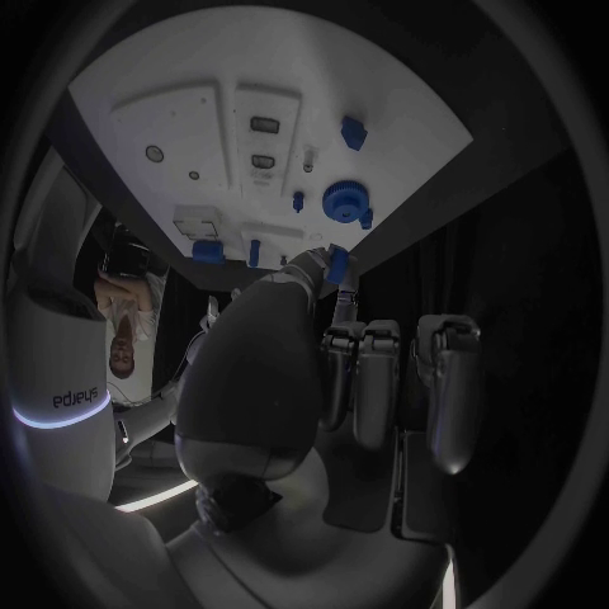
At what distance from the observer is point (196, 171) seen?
0.134 m

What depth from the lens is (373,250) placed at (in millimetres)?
307

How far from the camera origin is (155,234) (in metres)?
0.256

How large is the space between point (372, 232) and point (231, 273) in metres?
0.373

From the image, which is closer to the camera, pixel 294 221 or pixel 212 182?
pixel 212 182

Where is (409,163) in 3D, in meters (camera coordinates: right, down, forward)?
(0.100, -0.112, 0.131)

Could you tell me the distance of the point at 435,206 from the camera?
17.8 centimetres

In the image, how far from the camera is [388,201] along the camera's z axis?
0.610 feet

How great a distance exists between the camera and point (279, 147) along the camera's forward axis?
12.8cm

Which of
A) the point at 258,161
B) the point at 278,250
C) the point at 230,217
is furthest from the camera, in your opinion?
the point at 278,250

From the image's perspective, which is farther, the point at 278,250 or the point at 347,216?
the point at 278,250

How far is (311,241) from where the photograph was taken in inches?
11.16

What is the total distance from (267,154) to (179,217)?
0.511ft

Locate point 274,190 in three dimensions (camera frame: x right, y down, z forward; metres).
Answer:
(-0.037, -0.102, 0.177)

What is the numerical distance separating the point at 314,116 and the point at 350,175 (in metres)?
0.069

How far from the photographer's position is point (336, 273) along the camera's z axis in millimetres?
132

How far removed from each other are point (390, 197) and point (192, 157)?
8.49 inches
